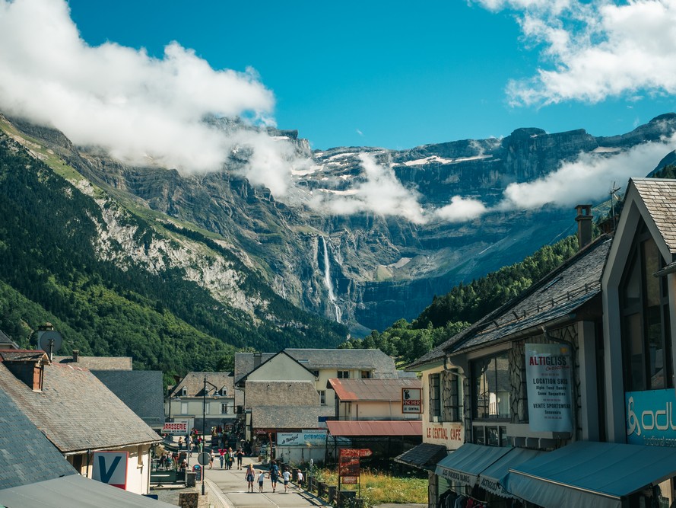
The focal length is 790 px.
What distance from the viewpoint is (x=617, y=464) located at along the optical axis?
14.2 meters

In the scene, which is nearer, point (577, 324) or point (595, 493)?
point (595, 493)

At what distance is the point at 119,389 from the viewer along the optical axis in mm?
69000

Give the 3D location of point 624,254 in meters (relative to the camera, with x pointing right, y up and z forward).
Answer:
(5.76, -0.02, 15.87)

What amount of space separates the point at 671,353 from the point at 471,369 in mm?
11704

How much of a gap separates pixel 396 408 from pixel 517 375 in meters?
42.5

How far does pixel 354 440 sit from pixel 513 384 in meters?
36.9

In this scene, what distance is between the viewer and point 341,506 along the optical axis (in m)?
37.2

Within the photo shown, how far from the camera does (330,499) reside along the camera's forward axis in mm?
40312

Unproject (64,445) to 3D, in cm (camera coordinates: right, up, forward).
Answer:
(-806, -562, 2323)

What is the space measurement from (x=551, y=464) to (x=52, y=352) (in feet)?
77.6

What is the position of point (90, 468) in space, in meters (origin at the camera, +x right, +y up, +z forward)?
(-8.10, -7.03, 25.89)

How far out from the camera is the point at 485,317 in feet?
93.8

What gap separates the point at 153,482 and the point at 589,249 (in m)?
29.6

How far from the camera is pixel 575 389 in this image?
17.4m

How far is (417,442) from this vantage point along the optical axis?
56.3 meters

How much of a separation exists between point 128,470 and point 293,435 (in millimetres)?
31208

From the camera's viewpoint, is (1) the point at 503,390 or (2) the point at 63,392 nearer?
(1) the point at 503,390

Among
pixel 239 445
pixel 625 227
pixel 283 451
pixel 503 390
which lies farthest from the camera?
pixel 239 445

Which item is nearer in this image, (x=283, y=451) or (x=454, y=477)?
(x=454, y=477)

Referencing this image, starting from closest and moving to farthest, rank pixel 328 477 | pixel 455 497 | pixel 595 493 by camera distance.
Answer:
pixel 595 493 → pixel 455 497 → pixel 328 477

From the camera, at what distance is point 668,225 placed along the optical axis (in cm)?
1445

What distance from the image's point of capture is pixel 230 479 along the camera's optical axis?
55.2m
